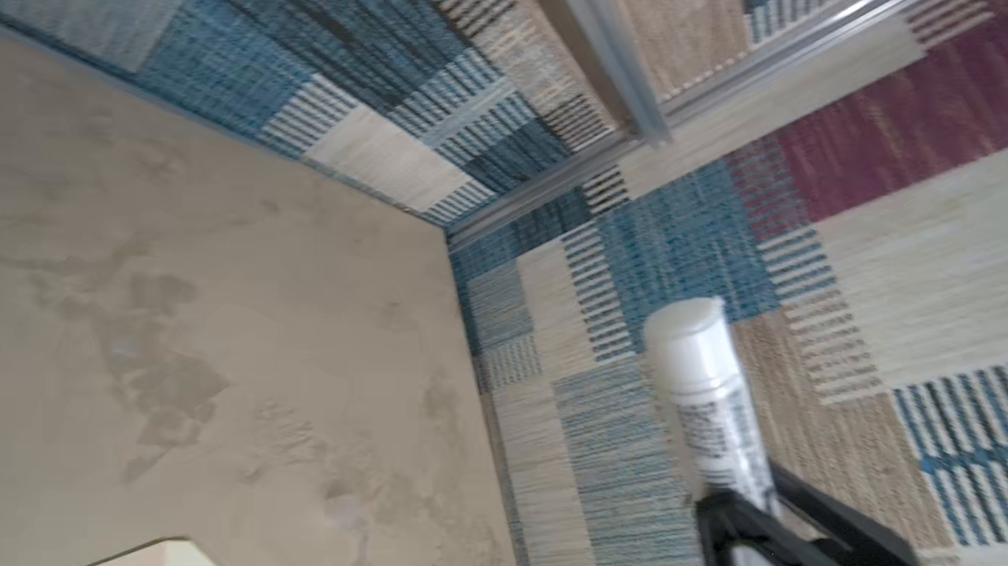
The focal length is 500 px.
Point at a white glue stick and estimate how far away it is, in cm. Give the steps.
Position in the image: (699, 373)
Edge pixels: (678, 301), (733, 491)
Apparent span = sqrt((733 - 678)**2 + (491 - 301)**2) = 198 px
Physical span ~ 6.1 cm
Depth = focal length * physical span / apparent span = 500 * 6.1 / 198 = 15.4 cm
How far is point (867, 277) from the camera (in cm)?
58.4
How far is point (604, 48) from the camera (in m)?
0.525
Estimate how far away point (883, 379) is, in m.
0.567
